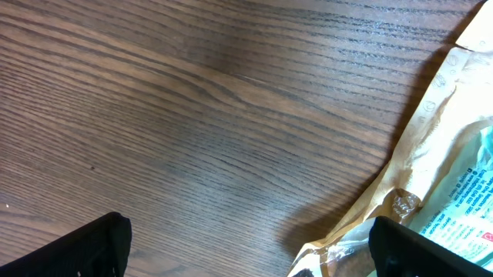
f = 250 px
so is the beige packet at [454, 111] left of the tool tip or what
no
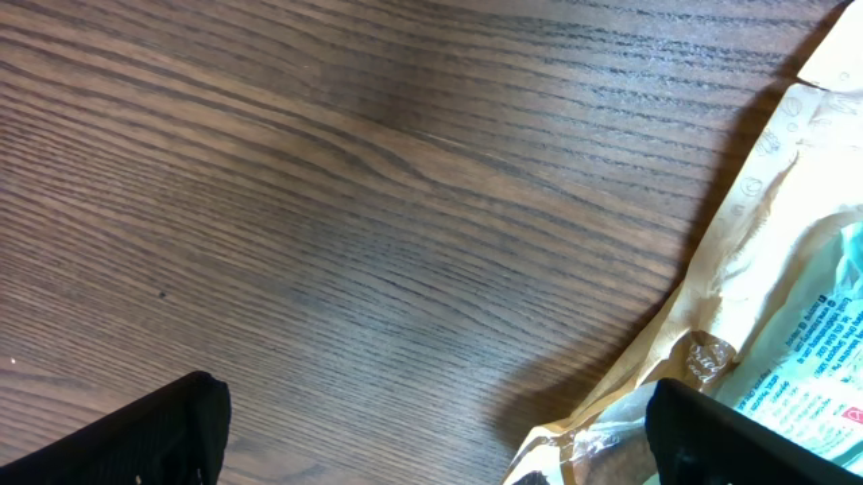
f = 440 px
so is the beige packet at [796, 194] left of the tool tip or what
no
